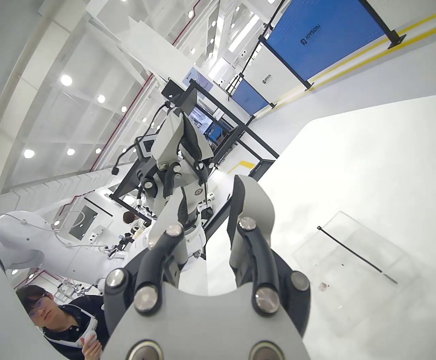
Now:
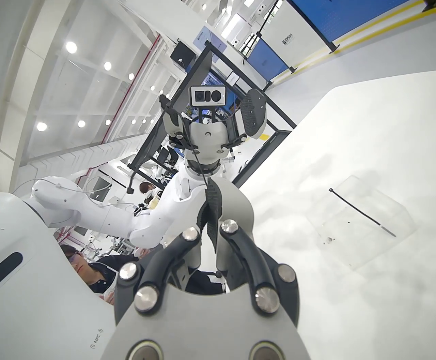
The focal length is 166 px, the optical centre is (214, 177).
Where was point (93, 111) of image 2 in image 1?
[84, 140]
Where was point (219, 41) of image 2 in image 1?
[206, 81]
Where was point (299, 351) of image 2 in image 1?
on the gripper
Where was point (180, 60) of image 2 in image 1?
[170, 96]
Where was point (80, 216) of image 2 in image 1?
[43, 258]
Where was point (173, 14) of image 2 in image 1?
[165, 56]
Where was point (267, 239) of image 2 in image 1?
hidden
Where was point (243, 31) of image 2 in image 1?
[228, 73]
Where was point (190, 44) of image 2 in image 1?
[180, 83]
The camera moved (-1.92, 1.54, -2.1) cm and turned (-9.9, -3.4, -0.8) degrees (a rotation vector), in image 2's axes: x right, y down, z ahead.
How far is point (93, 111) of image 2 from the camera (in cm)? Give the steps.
Match in image 1: (84, 140)
Lens distortion: small
With the camera's turn undone = (84, 140) rotated by (9.9, 3.4, 0.8) degrees = (93, 109)
Disparity in y = 109 - 111 = -2 px, too small to triangulate
Depth: about 371.3 cm
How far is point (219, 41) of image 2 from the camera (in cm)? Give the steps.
Match in image 1: (206, 81)
Lens distortion: too large to triangulate
Depth: about 312.0 cm
